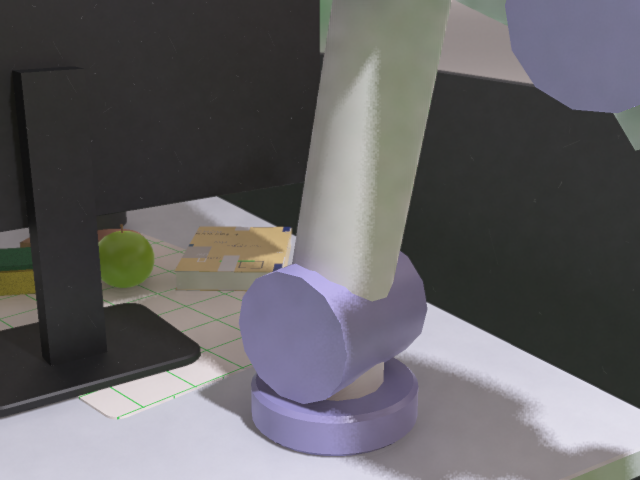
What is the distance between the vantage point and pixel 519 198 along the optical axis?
3.527ft

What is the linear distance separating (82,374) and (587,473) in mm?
444

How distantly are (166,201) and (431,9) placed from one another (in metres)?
0.381

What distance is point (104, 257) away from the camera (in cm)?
100.4

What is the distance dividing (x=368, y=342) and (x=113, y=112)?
0.337m

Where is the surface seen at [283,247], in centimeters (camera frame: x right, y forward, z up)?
(-4.6, 110.6, -1.0)

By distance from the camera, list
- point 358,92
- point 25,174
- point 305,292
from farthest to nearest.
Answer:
point 25,174
point 305,292
point 358,92

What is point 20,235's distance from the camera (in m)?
1.250

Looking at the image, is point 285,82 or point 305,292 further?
point 285,82

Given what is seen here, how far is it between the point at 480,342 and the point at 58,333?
41.5cm

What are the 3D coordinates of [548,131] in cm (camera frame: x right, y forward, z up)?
(26.7, 101.6, 12.7)

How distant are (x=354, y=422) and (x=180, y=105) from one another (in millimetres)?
364

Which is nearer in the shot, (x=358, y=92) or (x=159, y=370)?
(x=358, y=92)

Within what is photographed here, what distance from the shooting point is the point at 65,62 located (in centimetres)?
77.5

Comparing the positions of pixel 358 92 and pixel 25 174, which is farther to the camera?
pixel 25 174

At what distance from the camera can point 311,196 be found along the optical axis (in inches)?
25.79

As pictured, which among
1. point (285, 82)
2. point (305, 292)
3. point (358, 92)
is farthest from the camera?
point (285, 82)

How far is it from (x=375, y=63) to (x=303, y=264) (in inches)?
6.66

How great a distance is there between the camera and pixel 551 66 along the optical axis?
463mm

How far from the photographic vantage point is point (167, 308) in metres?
0.974

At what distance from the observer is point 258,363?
704mm

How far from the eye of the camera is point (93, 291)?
0.816 m

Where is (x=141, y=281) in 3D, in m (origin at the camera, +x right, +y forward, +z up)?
(-0.211, 1.029, -0.049)
